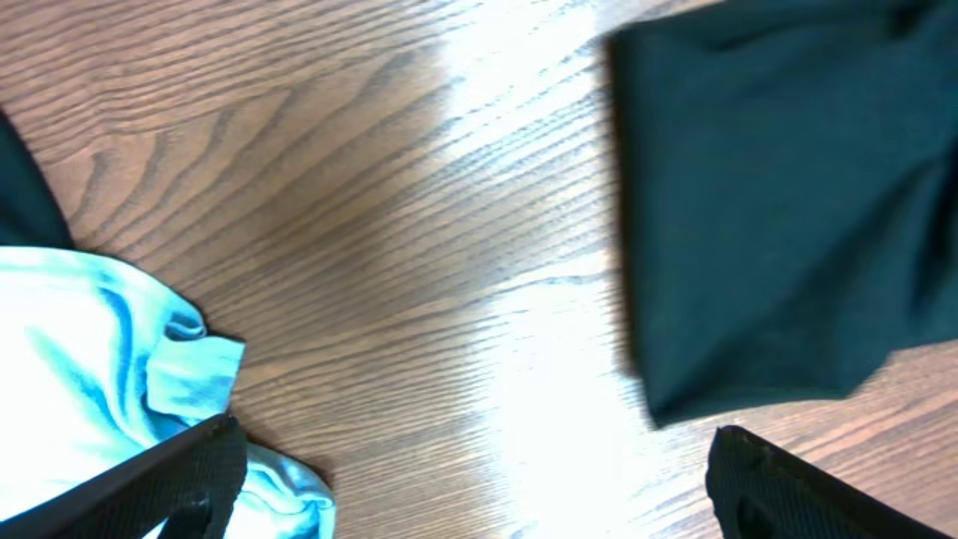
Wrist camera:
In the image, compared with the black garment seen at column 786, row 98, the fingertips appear lower.
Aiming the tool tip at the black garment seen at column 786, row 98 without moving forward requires 149 millimetres to the right and 45 millimetres up.
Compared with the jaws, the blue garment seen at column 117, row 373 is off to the left.
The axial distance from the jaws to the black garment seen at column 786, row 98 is 178 millimetres.
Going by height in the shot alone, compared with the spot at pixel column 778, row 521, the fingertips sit higher.
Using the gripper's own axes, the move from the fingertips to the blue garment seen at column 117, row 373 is 175 millimetres to the left, 74 millimetres down and 115 millimetres forward.
